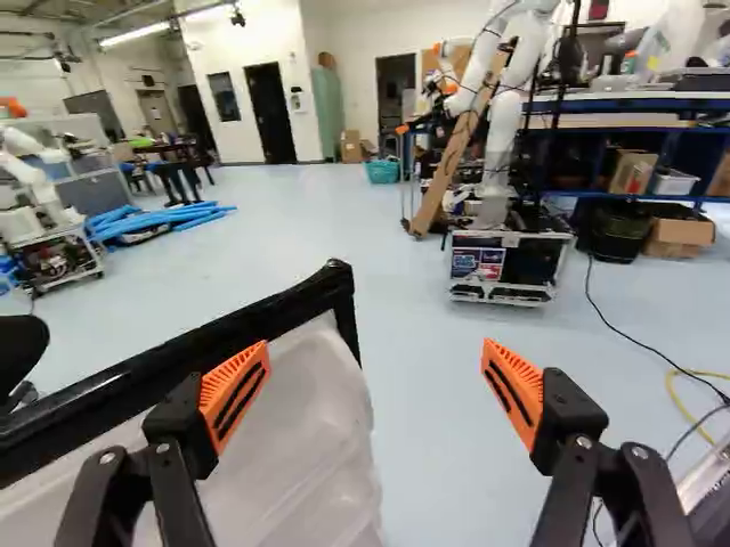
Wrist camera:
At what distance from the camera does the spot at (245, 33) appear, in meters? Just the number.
5.29
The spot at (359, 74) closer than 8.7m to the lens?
Yes
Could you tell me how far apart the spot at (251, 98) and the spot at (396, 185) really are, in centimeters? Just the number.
439
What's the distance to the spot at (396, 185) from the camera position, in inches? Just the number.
162
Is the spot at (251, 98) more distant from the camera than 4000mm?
Yes
